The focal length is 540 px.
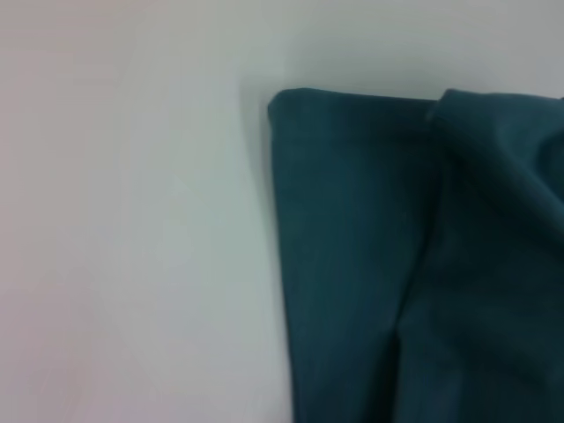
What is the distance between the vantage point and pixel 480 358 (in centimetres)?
20.6

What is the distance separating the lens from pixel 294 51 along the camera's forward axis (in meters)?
0.240

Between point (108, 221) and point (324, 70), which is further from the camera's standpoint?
point (324, 70)

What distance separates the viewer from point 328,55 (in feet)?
0.814

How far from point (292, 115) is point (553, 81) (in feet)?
0.577

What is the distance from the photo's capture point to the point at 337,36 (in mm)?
254

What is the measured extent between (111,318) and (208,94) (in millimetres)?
95

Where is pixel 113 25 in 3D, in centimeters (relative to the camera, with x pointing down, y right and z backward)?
(-7.2, -6.2, -20.8)

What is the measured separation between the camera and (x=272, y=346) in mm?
192

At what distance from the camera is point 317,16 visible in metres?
0.253

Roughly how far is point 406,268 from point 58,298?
5.24 inches

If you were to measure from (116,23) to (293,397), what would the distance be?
0.155 m

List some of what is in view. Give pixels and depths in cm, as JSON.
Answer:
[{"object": "shirt", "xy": [388, 264], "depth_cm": 22.0}]

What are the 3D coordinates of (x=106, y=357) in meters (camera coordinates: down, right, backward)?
(0.045, -0.053, -0.169)

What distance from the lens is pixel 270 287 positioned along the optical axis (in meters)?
0.198

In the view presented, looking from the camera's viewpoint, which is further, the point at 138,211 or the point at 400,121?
the point at 400,121

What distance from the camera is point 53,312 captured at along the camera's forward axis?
168 millimetres
